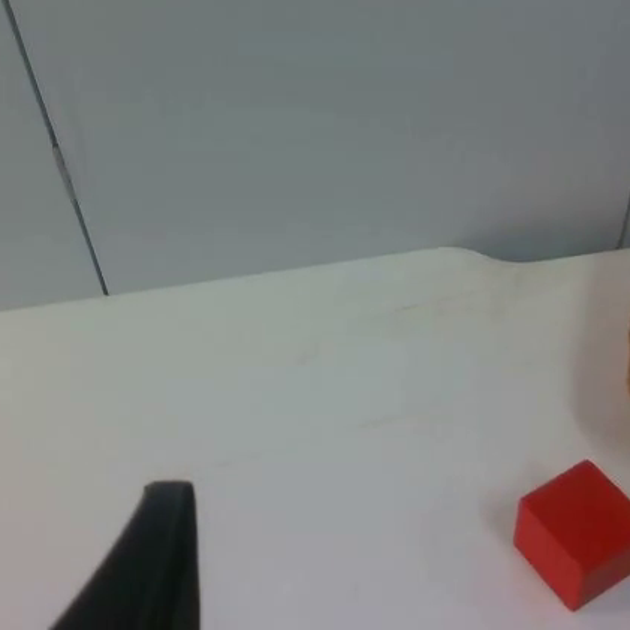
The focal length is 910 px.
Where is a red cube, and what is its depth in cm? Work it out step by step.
Location: (582, 531)
Endpoints: (535, 569), (626, 496)
Apparent span = √((626 − 535)² + (569 − 496)²) = 117 px
Physical span ≈ 6.4 cm
Distance from the camera = focal length × physical span / apparent span = 910 × 6.4 / 117 = 49.8 cm
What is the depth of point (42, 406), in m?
0.644
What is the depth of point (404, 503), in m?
0.554
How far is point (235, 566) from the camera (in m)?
0.538
